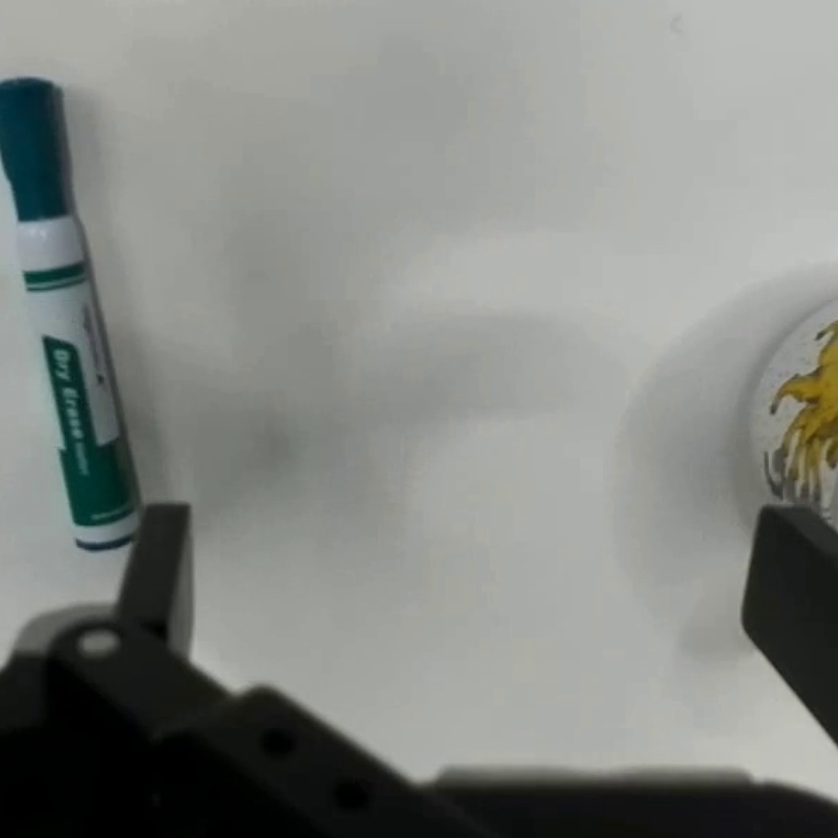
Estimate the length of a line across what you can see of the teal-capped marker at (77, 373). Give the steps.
Actual span ≈ 13.5 cm
Edge pixels: (19, 77), (112, 547)
Apparent span = √((112 − 19)² + (547 − 77)²) = 479 px
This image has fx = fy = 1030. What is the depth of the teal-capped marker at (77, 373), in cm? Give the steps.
Distance = focal length × actual span / apparent span = 1030 × 13.5 / 479 = 29.0 cm
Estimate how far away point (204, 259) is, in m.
0.290
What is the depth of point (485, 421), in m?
0.304
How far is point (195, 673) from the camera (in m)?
0.111
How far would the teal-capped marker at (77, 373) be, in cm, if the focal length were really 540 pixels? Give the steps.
Distance = focal length × actual span / apparent span = 540 × 13.5 / 479 = 15.2 cm
